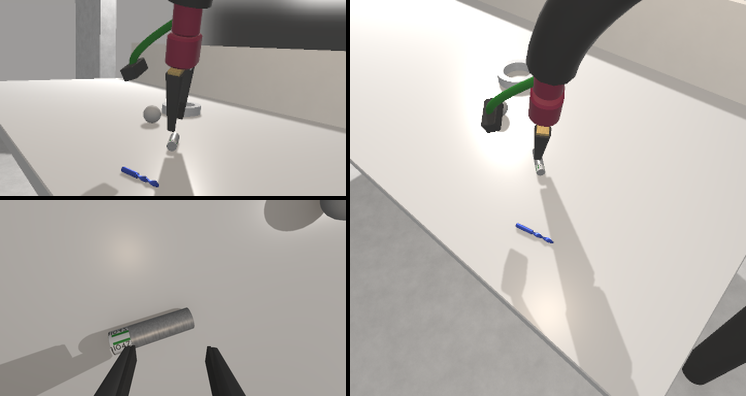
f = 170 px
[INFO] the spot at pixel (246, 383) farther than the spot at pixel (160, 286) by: 2.7 inches
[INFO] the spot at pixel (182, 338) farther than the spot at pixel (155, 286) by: 0.9 inches
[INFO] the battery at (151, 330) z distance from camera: 4.9 inches
